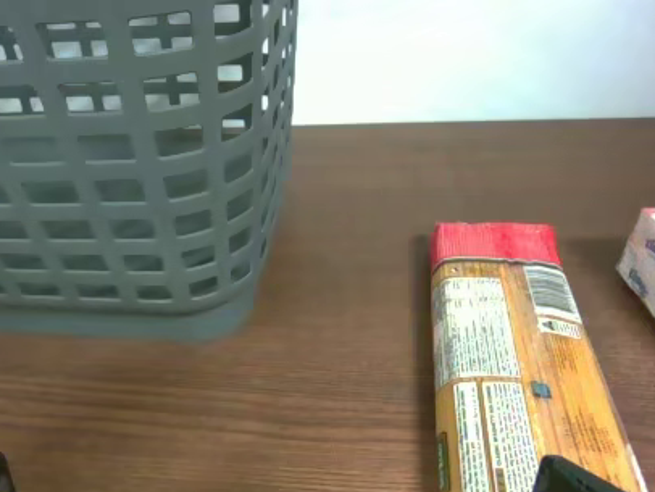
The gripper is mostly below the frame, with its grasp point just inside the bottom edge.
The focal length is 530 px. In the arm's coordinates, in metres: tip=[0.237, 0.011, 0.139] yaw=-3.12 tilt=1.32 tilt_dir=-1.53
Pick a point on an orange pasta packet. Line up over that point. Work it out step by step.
Orange pasta packet: pixel (521, 404)
Spot straight below the gripper: below the image
Error right in the image: about 0.109 m
Error up in the image: about 0.108 m
Image right, in the arm's axes = (cos(yaw), sin(yaw)) = (cos(-3.12), sin(-3.12)) = (-1.000, -0.022)
Image up, in the arm's axes = (-sin(yaw), cos(yaw)) = (0.022, -1.000)
Move = error right * image right + error up * image up = 0.109 * (-1.000, -0.022) + 0.108 * (0.022, -1.000) = (-0.107, -0.110) m
Goal = tip + move = (0.237, 0.011) + (-0.107, -0.110) = (0.130, -0.099) m
Length of the move = sqrt((-0.107)^2 + (-0.110)^2) = 0.153 m
Lined up to begin with (within 0.02 m)? 0.153 >= 0.02, so no
